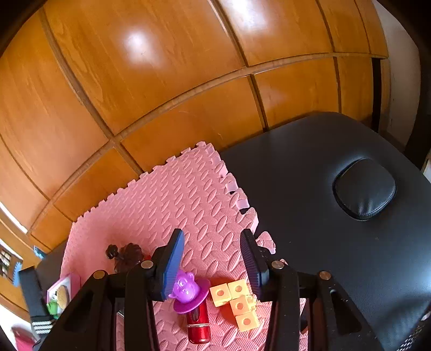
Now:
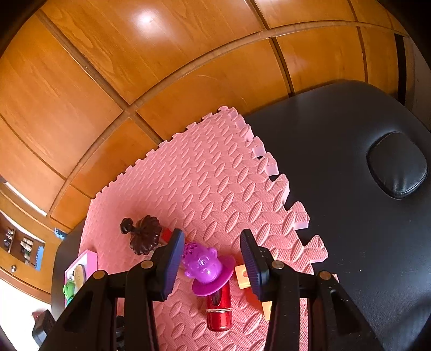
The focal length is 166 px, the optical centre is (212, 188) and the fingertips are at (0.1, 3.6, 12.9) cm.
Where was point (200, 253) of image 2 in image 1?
[179, 275]
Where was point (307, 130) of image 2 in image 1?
[278, 165]
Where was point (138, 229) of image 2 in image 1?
[121, 255]
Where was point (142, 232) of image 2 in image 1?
[125, 258]
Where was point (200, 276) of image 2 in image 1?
[180, 296]
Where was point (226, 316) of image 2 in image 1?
[205, 331]
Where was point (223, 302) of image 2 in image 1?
[202, 318]
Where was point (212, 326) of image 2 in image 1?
[193, 340]
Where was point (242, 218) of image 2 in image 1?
[215, 246]
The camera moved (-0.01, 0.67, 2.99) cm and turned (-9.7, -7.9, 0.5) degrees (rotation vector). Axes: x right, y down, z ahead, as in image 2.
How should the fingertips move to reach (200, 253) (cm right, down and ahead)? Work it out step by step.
Same point in image 1: (179, 275)
Lens distortion: too large to triangulate
Depth by eye ~ 14.8 cm
Right of the camera ~ -1.1 cm
Down from the camera ~ 6.1 cm
Offset = (right, down, depth) - fingertips = (-1.1, 6.1, 14.8) - (0.1, 3.6, 12.9) = (-1.2, 2.5, 1.9) cm
Would the fingertips close on that exact spot? no
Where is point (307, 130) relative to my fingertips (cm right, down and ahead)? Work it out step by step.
Same point in image 1: (278, 165)
Lens distortion: too large to triangulate
Depth by eye ~ 25.3 cm
Right of the camera ~ 17.4 cm
Down from the camera ~ -10.6 cm
Offset = (right, down, depth) - fingertips = (17.4, -10.6, 25.3) - (0.1, 3.6, 12.9) = (17.3, -14.2, 12.4) cm
Would the fingertips close on that exact spot? no
